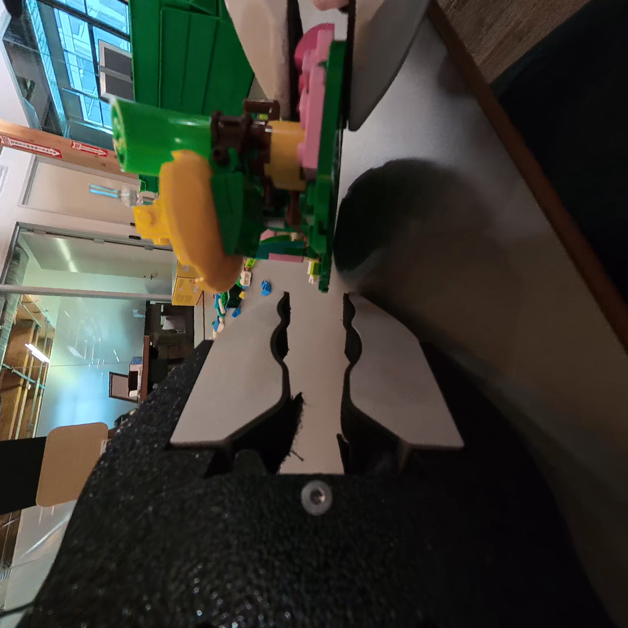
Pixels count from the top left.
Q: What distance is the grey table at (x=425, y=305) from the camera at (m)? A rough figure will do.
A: 0.1
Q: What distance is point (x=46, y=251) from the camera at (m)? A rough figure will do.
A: 3.7
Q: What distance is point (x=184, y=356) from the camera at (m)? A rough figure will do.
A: 4.6
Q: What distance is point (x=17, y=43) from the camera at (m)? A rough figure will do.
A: 3.3
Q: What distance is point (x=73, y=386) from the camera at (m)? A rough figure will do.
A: 3.1
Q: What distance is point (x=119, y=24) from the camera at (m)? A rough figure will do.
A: 3.8
